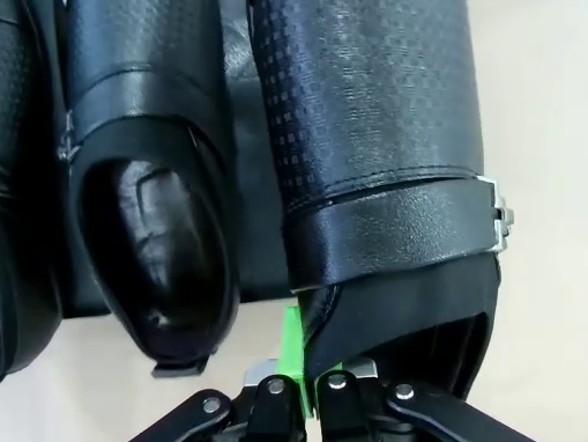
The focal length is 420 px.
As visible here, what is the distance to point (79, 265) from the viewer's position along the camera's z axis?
0.26 meters

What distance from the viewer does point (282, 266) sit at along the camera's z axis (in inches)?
10.68

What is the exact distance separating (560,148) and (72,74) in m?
0.40

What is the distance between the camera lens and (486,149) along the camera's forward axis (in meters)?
0.34

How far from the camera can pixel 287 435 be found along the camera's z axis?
88 millimetres

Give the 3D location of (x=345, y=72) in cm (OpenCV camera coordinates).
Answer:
(1.3, -3.7, 10.0)

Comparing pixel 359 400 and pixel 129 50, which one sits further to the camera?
pixel 129 50

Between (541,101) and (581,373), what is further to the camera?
(581,373)

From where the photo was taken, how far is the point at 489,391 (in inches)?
14.41

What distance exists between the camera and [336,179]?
10.2 centimetres

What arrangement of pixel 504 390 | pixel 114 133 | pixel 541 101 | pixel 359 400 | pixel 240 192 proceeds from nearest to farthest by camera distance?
pixel 359 400
pixel 114 133
pixel 240 192
pixel 541 101
pixel 504 390

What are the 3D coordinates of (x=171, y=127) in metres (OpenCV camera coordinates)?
(-0.049, -0.037, 0.160)

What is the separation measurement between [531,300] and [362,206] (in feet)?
1.14

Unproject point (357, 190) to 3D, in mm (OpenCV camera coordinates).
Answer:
(15, -7, 100)

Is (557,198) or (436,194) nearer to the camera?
(436,194)

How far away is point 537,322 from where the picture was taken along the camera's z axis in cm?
36.3

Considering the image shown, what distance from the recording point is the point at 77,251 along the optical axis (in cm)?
25.6

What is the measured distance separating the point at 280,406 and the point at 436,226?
5.9 cm

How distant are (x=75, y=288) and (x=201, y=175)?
0.16m

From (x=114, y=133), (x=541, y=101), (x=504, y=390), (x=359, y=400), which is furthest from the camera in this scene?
(x=504, y=390)

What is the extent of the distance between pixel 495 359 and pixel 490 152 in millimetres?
199

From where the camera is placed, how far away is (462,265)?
99 millimetres

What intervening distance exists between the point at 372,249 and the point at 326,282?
0.01m
